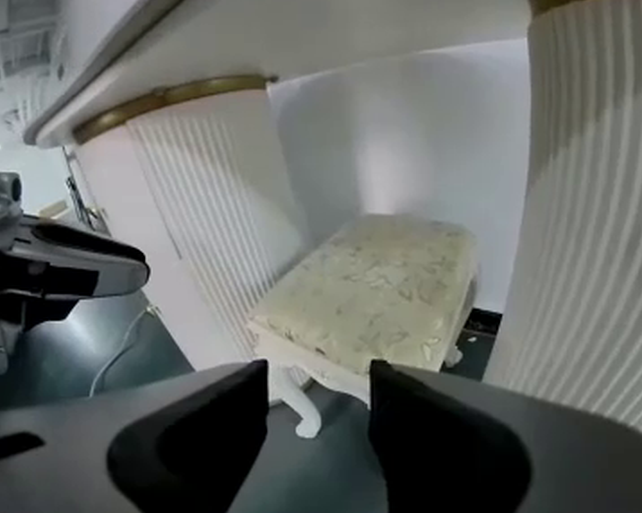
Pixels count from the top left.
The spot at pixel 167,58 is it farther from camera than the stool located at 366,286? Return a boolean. False
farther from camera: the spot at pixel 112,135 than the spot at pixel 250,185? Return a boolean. False
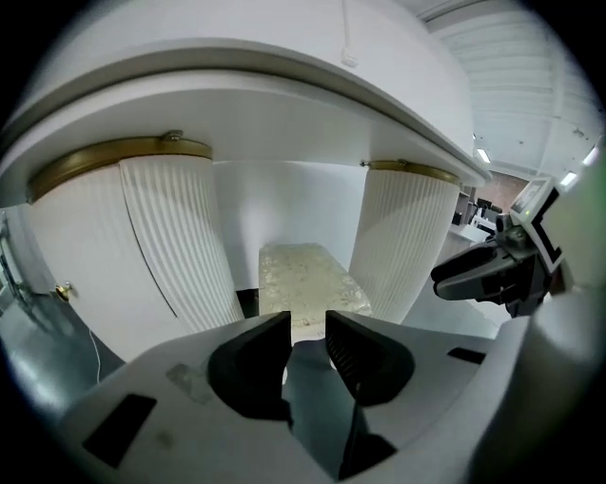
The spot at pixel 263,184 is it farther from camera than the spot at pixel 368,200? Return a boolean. True
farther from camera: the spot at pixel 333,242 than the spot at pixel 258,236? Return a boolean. True
